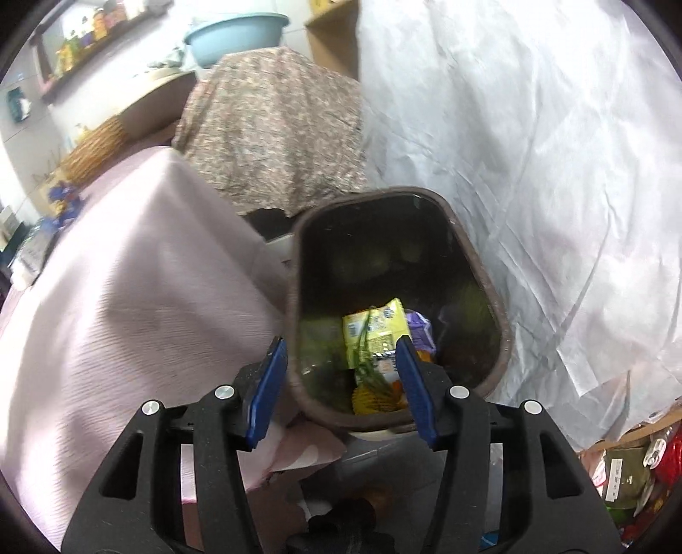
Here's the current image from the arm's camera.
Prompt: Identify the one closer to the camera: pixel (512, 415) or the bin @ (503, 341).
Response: Pixel (512, 415).

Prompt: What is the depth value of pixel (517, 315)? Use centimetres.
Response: 24.3cm.

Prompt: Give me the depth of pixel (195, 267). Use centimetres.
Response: 18.7cm.

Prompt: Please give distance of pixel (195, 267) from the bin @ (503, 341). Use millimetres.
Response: 265mm.

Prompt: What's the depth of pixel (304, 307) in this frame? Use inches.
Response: 11.2in.

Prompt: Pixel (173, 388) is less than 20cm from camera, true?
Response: Yep.

